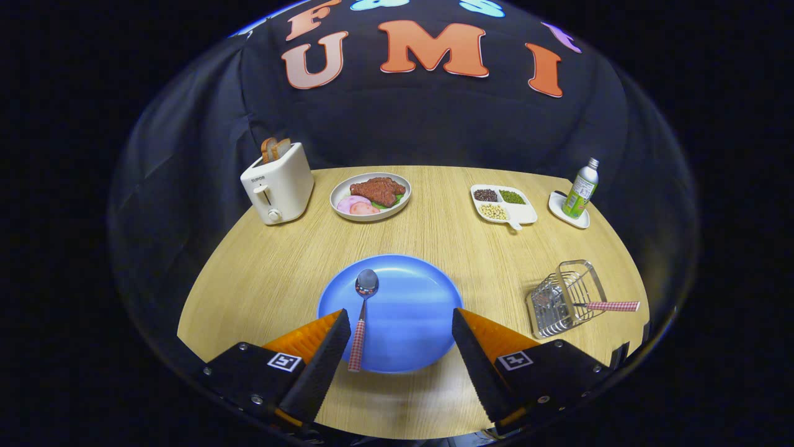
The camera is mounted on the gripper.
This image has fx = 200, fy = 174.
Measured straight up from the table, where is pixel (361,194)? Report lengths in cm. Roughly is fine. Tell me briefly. It's 2 centimetres up.
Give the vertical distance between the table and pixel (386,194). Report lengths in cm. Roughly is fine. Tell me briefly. It's 3 centimetres up.
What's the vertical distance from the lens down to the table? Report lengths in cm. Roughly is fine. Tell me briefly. It's 29 centimetres up.
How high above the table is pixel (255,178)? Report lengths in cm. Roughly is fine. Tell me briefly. Its height is 15 centimetres.
